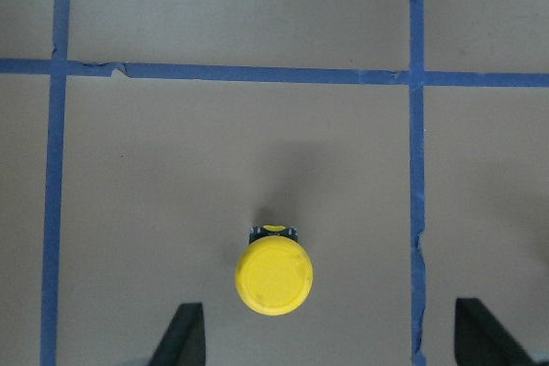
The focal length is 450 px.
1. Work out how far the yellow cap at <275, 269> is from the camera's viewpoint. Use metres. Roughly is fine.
0.23 m
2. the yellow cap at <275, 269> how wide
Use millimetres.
39 mm
